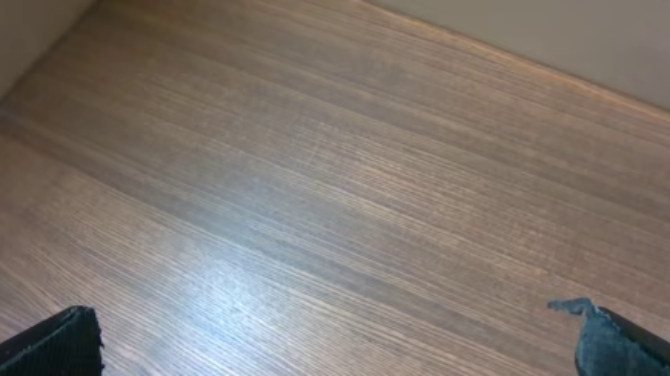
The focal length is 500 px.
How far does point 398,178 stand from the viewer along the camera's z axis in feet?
1.343

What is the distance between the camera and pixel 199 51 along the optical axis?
0.479 meters

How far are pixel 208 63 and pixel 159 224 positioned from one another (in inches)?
6.43

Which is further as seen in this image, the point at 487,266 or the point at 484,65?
the point at 484,65

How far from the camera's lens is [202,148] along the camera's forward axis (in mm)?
434

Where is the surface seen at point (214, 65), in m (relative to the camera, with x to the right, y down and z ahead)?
(-0.115, -0.117, 0.470)

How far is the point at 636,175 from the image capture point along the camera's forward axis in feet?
1.297

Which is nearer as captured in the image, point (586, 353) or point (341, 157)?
point (586, 353)

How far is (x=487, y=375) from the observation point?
13.59 inches

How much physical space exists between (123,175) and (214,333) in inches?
6.31

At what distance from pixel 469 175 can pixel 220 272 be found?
21.1 centimetres

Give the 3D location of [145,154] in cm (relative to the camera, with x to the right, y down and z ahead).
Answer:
(-16.5, -3.0, 43.6)

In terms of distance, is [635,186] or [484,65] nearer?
[635,186]

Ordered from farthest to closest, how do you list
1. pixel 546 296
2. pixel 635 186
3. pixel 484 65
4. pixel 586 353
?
pixel 484 65, pixel 635 186, pixel 546 296, pixel 586 353

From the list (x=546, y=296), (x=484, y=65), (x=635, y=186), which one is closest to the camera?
(x=546, y=296)

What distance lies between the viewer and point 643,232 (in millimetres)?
377

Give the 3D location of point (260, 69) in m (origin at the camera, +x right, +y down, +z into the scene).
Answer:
(-0.070, -0.111, 0.464)

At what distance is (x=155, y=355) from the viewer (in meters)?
0.366

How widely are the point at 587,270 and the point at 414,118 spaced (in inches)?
7.10

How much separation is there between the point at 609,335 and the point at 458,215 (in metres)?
0.311

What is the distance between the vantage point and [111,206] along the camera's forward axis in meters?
0.417

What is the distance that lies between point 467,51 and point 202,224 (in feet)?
0.930

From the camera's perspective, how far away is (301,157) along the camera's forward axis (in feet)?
1.389
